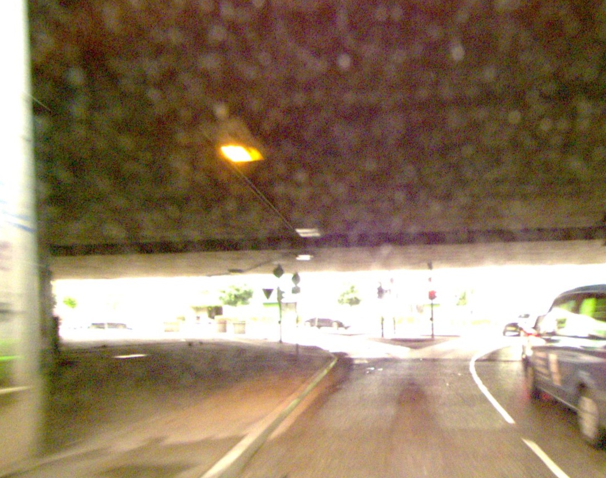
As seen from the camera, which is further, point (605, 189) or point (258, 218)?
point (258, 218)

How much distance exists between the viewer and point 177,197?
12422 mm

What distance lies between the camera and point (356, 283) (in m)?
53.3

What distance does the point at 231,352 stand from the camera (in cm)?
2038

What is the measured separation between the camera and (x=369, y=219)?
1494cm

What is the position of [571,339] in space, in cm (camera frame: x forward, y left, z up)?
(565, -330, -120)

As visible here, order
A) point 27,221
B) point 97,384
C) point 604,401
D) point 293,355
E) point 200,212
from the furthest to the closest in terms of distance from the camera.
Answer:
1. point 293,355
2. point 200,212
3. point 97,384
4. point 27,221
5. point 604,401

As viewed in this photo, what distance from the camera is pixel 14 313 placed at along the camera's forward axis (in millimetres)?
5122

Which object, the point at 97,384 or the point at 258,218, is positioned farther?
the point at 258,218

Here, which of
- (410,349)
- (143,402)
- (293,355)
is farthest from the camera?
(410,349)

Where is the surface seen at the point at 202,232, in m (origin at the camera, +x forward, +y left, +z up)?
(16.94, 3.00, 0.13)

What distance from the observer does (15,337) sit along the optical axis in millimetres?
5079

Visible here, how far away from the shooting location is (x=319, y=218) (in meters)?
14.8

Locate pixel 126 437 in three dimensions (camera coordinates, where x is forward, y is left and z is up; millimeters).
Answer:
(6749, 2260, -2618)

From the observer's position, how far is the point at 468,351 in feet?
63.6

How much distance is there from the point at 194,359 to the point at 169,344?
8.66 meters

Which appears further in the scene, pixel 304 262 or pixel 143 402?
pixel 304 262

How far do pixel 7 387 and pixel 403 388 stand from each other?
7948 millimetres

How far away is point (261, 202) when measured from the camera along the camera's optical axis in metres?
12.9

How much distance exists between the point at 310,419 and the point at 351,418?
655 mm

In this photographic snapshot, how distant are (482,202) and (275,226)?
6387mm

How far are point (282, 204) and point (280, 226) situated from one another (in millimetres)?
2922

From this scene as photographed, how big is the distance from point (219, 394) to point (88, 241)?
397 inches
